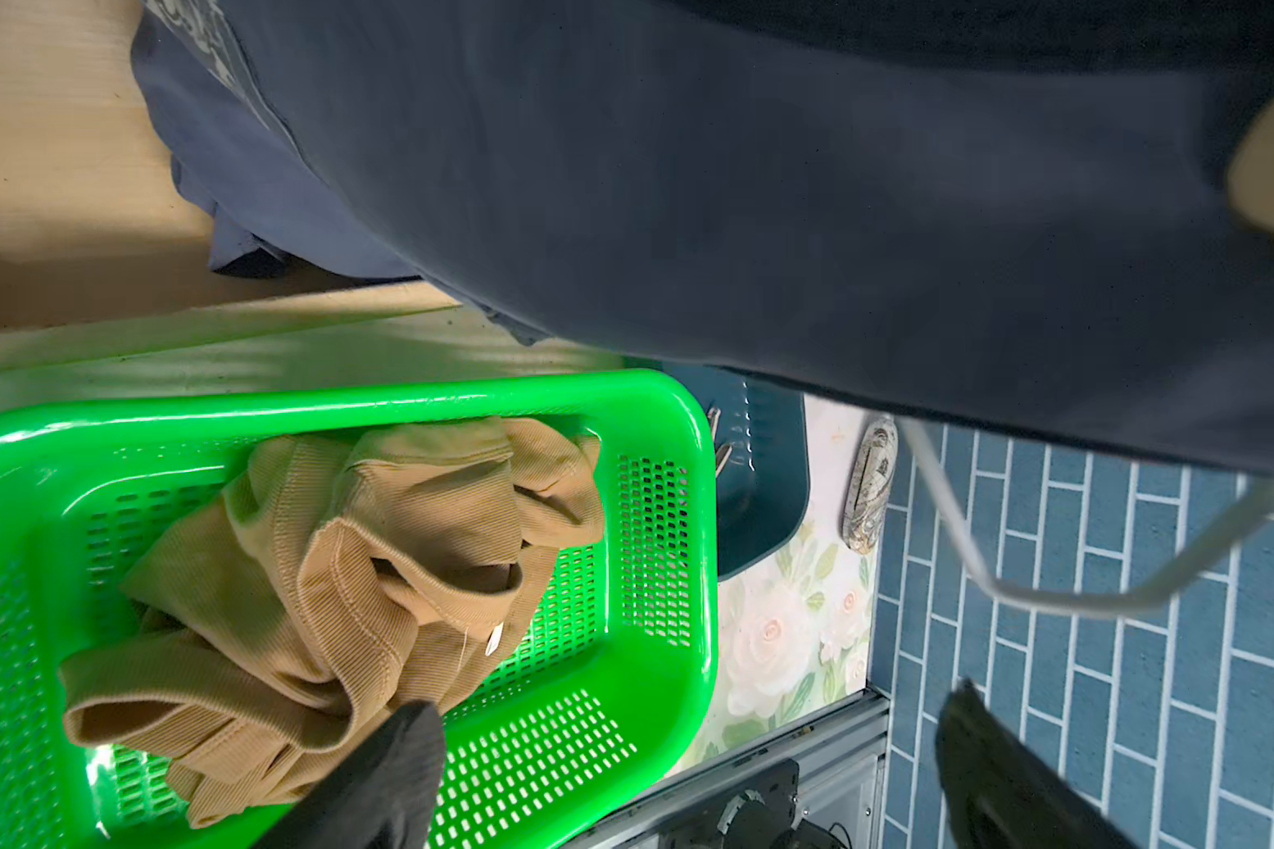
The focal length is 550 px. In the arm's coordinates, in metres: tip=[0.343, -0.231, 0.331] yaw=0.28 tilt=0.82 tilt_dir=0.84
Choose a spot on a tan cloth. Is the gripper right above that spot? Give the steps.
Tan cloth: at (345, 591)
Where the gripper would land: (374, 487)
Gap right in the picture ≈ -0.011 m
Gap up in the picture ≈ -0.046 m
Picture right, in the arm's axes = (cos(yaw), sin(yaw)) = (cos(0.28), sin(0.28)) = (0.961, 0.276)
Picture up, in the arm's axes = (-sin(yaw), cos(yaw)) = (-0.276, 0.961)
Move = gap right × picture right + gap up × picture up = -0.011 × (0.961, 0.276) + (-0.046) × (-0.276, 0.961) = (0.002, -0.047) m
Target = tip + move = (0.343, -0.231) + (0.002, -0.047) = (0.345, -0.278) m
Length of the move = √(0.002² + (-0.047)²) = 0.047 m
Lined up (within 0.02 m)? 0.047 ≥ 0.02, so no
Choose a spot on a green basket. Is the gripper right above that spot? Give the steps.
Green basket: at (50, 492)
Where the gripper would land: (374, 487)
Gap right in the picture ≈ -0.110 m
Gap up in the picture ≈ 0.001 m
Picture right, in the arm's axes = (cos(yaw), sin(yaw)) = (cos(0.28), sin(0.28)) = (0.961, 0.276)
Picture up, in the arm's axes = (-sin(yaw), cos(yaw)) = (-0.276, 0.961)
Move = gap right × picture right + gap up × picture up = -0.110 × (0.961, 0.276) + 0.001 × (-0.276, 0.961) = (-0.106, -0.029) m
Target = tip + move = (0.343, -0.231) + (-0.106, -0.029) = (0.237, -0.260) m
Length of the move = √((-0.106)² + (-0.029)²) = 0.110 m
Lined up (within 0.02 m)? 0.110 ≥ 0.02, so no
